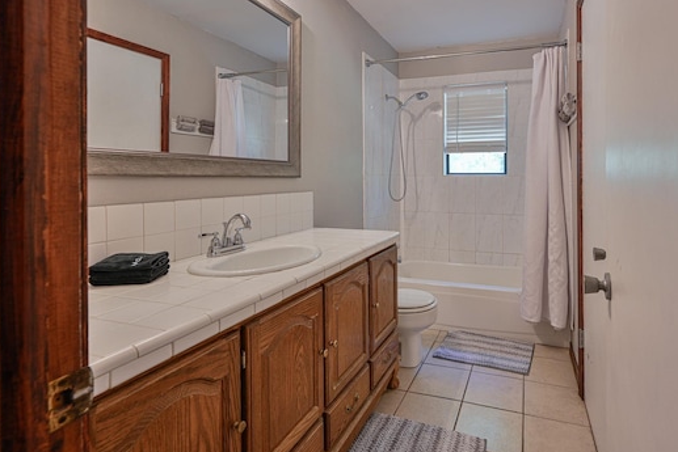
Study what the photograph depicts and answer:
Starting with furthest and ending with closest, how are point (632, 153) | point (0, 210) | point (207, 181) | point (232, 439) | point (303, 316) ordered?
point (207, 181) > point (303, 316) > point (232, 439) > point (632, 153) > point (0, 210)

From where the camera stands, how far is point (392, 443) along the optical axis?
5.99 ft

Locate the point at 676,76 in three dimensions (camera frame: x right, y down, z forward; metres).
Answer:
(0.48, -0.21, 0.55)

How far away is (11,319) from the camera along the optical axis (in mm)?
401

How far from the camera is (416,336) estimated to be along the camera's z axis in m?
2.54

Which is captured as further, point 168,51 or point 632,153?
point 168,51

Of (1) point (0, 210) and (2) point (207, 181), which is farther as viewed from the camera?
(2) point (207, 181)

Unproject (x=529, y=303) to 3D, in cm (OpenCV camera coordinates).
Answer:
(132, 54, 280)

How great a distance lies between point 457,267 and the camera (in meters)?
3.76

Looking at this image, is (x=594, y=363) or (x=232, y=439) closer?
(x=232, y=439)

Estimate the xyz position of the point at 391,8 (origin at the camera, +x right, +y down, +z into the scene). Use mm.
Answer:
(380, -1562, 2899)

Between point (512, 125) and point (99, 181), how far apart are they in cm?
329

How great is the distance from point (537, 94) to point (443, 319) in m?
1.76

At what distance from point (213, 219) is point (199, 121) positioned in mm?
398

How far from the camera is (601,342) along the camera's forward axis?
4.87 ft

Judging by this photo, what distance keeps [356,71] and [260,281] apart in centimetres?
218

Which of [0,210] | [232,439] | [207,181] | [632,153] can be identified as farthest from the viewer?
[207,181]

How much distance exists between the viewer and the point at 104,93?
1.31m

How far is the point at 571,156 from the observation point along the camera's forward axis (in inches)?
98.8

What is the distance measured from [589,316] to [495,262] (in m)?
1.86

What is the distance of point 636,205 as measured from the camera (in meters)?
0.78

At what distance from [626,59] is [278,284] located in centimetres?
100

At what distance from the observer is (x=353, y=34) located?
2.90 meters
